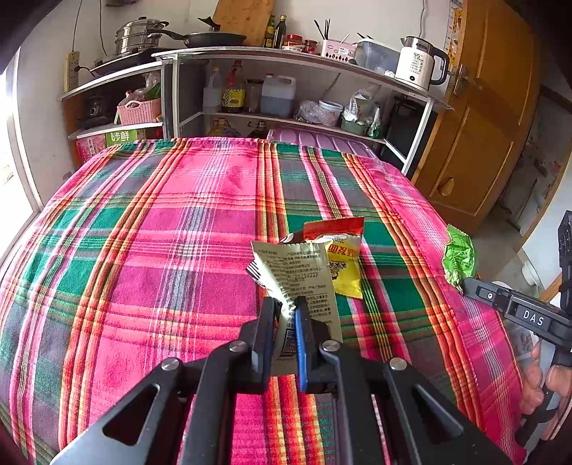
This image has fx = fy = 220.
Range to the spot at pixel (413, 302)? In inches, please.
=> Around 6.4 in.
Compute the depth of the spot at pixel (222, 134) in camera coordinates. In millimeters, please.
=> The spot at pixel (222, 134) sits about 1058 mm away.
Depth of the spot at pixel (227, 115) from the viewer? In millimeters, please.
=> 937 mm from the camera.
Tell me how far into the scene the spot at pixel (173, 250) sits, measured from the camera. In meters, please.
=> I'd estimate 0.165 m.
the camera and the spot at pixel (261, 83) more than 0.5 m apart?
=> yes
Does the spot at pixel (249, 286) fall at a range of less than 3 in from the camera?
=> no
